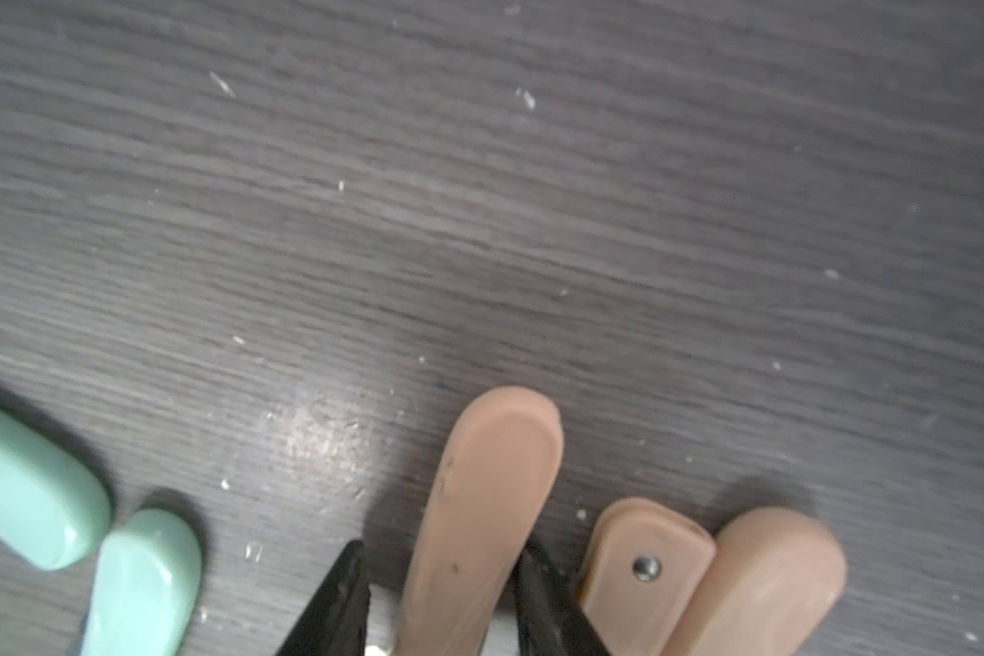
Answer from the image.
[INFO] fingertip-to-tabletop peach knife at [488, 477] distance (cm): 3.1
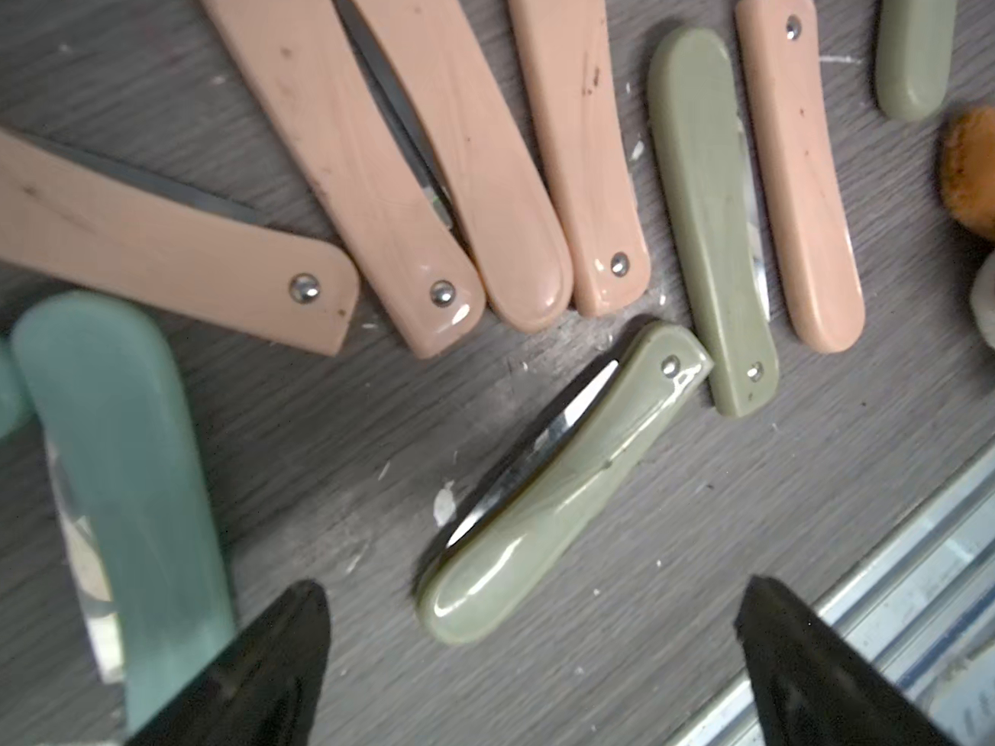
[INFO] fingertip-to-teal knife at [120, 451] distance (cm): 8.2
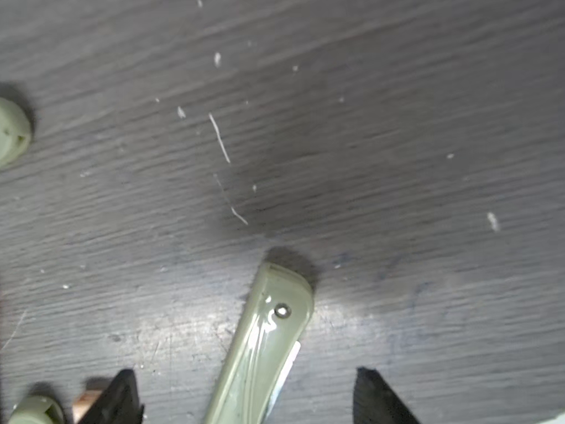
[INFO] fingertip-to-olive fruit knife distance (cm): 5.2
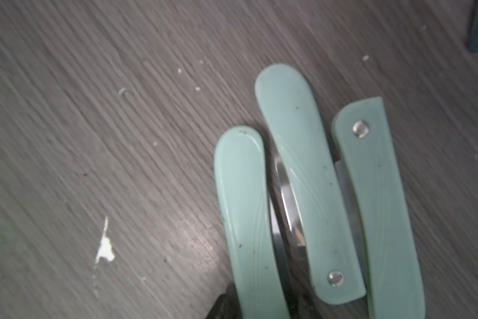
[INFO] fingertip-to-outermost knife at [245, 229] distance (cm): 3.8
